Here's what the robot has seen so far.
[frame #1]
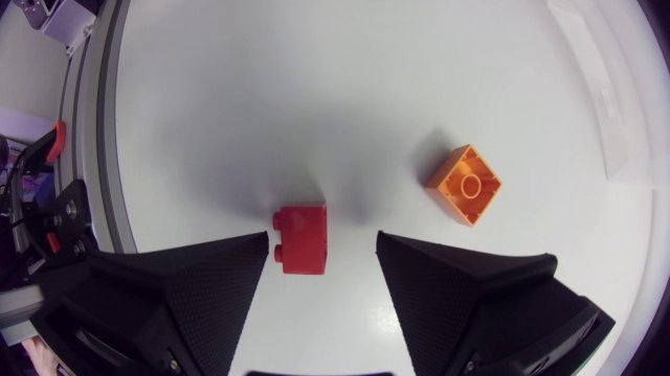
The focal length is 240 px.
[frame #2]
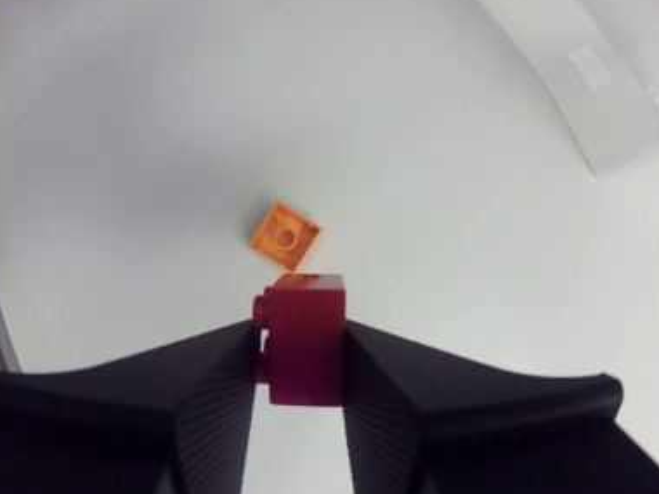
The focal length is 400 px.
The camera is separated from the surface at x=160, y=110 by 10.1 inches.
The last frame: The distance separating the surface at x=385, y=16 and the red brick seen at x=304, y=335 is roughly 10.8 inches.
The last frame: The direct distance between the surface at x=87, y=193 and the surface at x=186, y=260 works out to 3.8 inches.
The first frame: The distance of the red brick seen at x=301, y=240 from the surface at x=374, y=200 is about 2.0 inches.
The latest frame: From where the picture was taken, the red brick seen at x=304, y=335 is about 3.9 inches away.
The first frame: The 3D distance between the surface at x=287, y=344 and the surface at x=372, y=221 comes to 4.0 inches.
